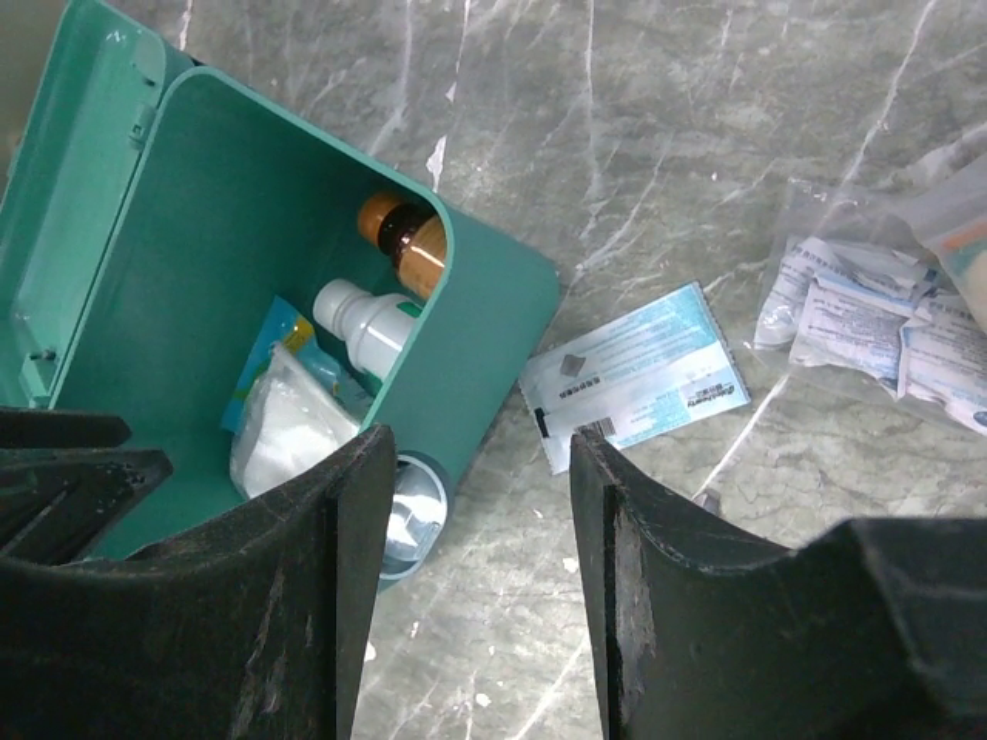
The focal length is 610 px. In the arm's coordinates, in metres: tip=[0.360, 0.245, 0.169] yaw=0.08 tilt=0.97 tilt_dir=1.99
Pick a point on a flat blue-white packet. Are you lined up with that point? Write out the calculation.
Flat blue-white packet: pixel (636, 375)
Going straight down, the gripper lands at: (638, 405)
Error right in the picture ~ -0.001 m
Error up in the picture ~ 0.015 m
Picture right, in the arm's axes = (cos(yaw), sin(yaw)) = (cos(0.08), sin(0.08)) = (0.997, 0.080)
Picture up, in the arm's axes = (-sin(yaw), cos(yaw)) = (-0.080, 0.997)
Move = error right * picture right + error up * picture up = -0.001 * (0.997, 0.080) + 0.015 * (-0.080, 0.997) = (-0.002, 0.015) m
Target = tip + move = (0.360, 0.245) + (-0.002, 0.015) = (0.358, 0.260) m
Distance to move = sqrt((-0.002)**2 + 0.015**2) = 0.015 m
Lined up (within 0.02 m)? 0.015 < 0.02, so yes
